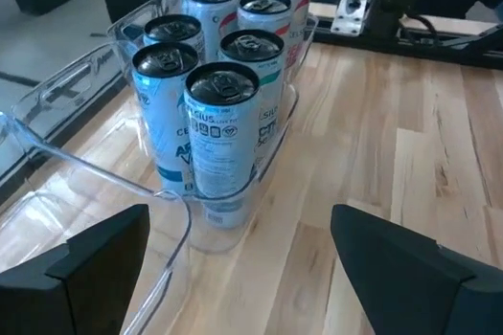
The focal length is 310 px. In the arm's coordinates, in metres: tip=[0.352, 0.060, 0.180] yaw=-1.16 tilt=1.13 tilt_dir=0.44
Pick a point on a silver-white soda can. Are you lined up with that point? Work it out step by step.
Silver-white soda can: at (172, 28)
Going straight down, the gripper lands: below the image
Error right in the image ≈ -0.051 m
Error up in the image ≈ 0.215 m
Image right, in the arm's axes = (cos(yaw), sin(yaw)) = (cos(-1.16), sin(-1.16)) = (0.399, -0.917)
Image up, in the arm's axes = (-sin(yaw), cos(yaw)) = (0.917, 0.399)
Move = error right × image right + error up × image up = -0.051 × (0.399, -0.917) + 0.215 × (0.917, 0.399) = (0.177, 0.133) m
Goal = tip + move = (0.352, 0.060) + (0.177, 0.133) = (0.529, 0.193) m
Length of the move = √(0.177² + 0.133²) = 0.221 m
Lined up (within 0.02 m)? 0.221 ≥ 0.02, so no
